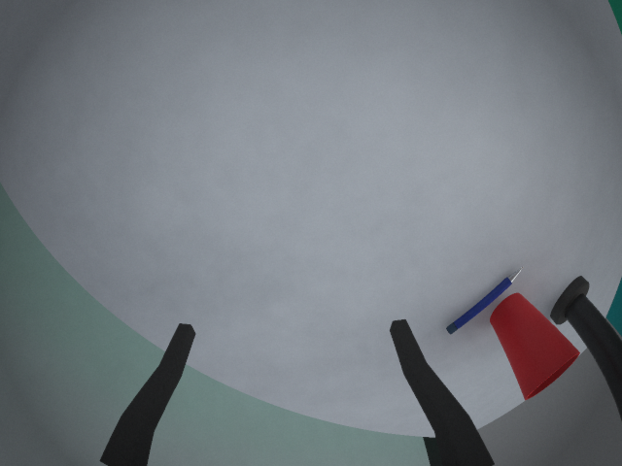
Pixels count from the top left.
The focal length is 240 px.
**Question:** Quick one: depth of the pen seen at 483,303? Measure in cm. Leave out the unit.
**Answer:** 19.4

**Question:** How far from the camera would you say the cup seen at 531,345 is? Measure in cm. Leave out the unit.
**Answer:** 14.5

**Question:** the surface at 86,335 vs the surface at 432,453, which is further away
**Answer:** surface at 432,453

